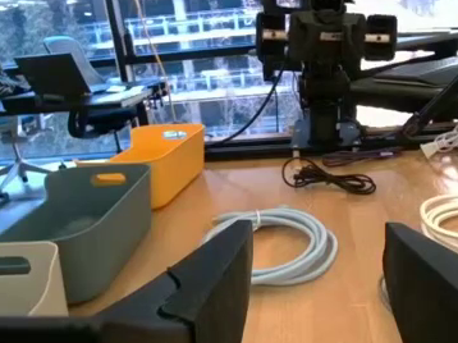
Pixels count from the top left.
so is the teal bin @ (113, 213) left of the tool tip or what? Yes.
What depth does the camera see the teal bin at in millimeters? Approx. 405 mm.
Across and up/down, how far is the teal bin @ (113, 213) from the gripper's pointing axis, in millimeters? 172 mm left; 126 mm down.
